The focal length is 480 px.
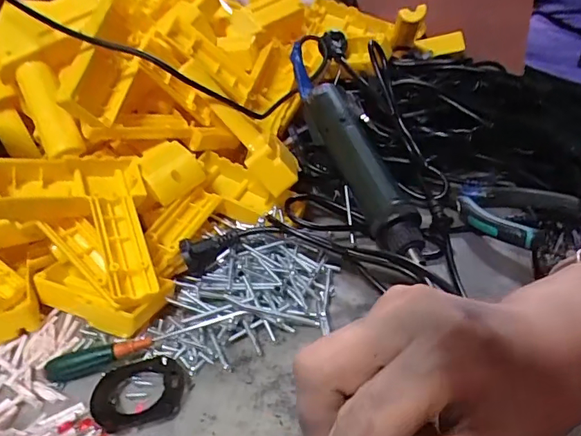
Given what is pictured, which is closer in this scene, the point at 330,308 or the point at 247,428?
the point at 247,428

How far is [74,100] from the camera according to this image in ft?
1.292

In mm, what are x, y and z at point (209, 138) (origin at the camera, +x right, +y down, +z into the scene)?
(-81, -79, 484)

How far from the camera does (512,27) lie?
73.1 cm

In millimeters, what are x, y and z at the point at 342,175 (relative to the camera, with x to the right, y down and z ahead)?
(50, -41, 462)

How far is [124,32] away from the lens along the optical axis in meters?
0.452

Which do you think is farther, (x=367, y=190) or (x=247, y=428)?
(x=367, y=190)

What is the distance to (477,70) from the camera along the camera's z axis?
54.3 centimetres

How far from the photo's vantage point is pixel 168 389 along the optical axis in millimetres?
313

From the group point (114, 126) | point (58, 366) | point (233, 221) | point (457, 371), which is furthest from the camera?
point (233, 221)

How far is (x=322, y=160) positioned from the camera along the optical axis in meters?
0.486

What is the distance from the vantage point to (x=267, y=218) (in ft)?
1.320

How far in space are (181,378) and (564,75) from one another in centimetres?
110.9

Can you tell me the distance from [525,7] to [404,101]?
1.147 ft

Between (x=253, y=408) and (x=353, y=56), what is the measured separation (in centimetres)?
43.7

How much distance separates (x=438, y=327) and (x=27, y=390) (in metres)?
0.295

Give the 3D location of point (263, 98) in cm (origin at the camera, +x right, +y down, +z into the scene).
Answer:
(-3.0, -13.6, 55.2)

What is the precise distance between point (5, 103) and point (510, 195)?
49.9 centimetres

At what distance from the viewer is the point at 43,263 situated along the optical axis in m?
0.431

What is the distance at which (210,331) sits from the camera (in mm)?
357

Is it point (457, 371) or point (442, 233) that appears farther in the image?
point (442, 233)

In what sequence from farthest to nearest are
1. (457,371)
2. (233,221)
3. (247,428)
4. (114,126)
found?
(233,221) > (114,126) > (247,428) > (457,371)

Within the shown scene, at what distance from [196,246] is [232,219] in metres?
0.082
